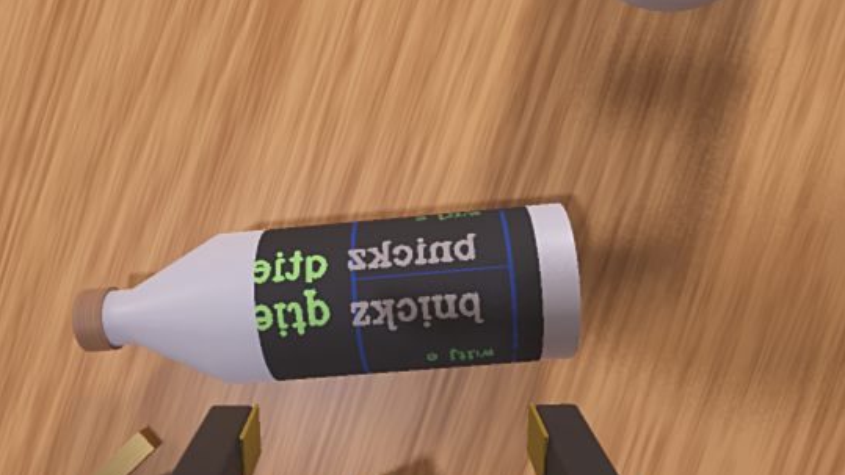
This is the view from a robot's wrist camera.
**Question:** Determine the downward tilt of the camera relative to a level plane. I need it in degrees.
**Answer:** 88°

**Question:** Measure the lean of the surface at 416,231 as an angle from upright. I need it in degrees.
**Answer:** 37°

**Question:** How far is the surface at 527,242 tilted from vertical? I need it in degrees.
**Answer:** 58°

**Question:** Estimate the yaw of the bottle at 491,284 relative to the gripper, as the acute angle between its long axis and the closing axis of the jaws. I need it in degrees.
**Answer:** 5°

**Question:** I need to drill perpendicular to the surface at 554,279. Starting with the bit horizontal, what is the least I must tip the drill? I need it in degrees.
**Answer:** 86°

